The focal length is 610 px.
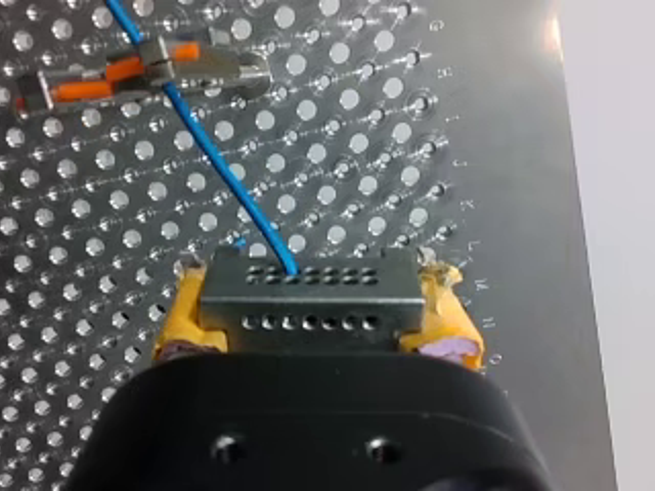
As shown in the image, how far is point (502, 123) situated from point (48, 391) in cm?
27.4

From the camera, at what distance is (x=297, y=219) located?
11.74 inches

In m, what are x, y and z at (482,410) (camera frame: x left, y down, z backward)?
(-0.021, 0.022, -0.082)

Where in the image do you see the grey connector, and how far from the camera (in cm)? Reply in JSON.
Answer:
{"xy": [308, 295], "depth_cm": 11.7}

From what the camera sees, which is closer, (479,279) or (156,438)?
(156,438)

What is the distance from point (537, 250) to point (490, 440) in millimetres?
233

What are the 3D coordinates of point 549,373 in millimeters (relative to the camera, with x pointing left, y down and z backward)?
(-111, 64, -312)

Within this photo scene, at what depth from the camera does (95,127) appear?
292 millimetres

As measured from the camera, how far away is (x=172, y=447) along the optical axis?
7.3 cm

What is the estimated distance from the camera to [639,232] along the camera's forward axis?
299 mm

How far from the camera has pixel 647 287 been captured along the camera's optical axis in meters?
0.306

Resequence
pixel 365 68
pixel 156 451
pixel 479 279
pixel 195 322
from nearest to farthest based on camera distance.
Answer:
1. pixel 156 451
2. pixel 195 322
3. pixel 365 68
4. pixel 479 279

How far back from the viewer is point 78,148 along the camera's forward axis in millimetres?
296

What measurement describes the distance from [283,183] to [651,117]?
0.171 m

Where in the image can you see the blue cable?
[220,164]

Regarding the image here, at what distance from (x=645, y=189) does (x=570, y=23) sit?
0.279 ft

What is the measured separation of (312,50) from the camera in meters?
0.276

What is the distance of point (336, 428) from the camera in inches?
2.99

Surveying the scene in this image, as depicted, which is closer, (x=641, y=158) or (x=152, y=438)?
(x=152, y=438)
